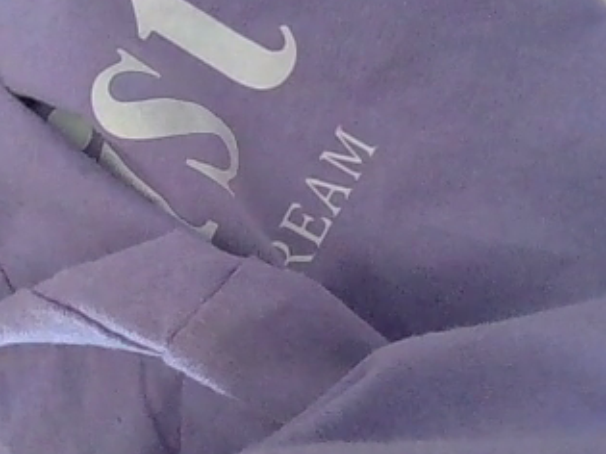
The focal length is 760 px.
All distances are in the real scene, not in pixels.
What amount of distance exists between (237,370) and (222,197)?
3.4 cm

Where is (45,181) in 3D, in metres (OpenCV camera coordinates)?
(-0.050, -0.009, 0.142)

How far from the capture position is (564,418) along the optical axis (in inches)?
4.12

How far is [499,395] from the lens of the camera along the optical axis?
0.105m

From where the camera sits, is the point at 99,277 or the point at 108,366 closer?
the point at 99,277

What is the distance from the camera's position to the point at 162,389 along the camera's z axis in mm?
142

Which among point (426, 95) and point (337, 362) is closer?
point (337, 362)

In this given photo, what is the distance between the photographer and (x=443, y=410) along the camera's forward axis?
0.335 ft

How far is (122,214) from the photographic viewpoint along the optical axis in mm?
137

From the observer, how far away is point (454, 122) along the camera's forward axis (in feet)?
0.497

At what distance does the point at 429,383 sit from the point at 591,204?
63mm

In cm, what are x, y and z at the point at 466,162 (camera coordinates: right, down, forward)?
(3.1, -1.2, 15.0)

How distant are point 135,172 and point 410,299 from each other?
57 millimetres

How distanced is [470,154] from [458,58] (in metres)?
0.020

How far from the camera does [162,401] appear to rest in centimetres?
14.3

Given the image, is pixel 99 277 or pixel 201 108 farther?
pixel 201 108

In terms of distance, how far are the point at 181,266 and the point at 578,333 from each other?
62 millimetres

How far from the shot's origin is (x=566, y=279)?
14.4 cm

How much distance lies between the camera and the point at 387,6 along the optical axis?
0.153 metres

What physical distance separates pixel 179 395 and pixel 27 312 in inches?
1.28

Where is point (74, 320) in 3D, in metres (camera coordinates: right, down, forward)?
(-0.038, 0.016, 0.123)
